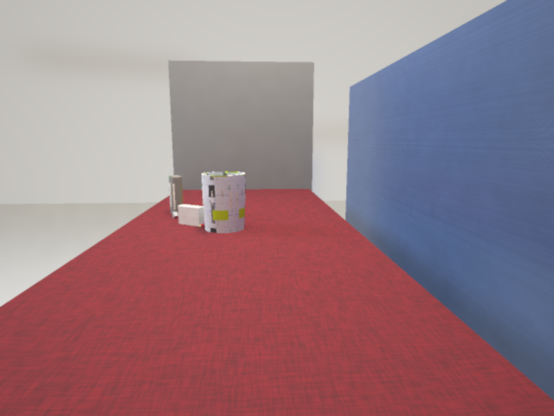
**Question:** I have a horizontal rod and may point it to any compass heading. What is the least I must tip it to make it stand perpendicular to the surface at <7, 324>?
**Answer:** ~90°

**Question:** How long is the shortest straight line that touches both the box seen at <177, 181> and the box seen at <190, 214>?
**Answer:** ~8.3cm

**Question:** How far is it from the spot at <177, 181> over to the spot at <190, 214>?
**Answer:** ~13.7cm

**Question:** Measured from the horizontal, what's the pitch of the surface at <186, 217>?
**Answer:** ~90°

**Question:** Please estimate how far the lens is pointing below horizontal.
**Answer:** ~10°

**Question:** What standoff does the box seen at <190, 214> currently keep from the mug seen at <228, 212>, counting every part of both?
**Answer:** ~1.6cm

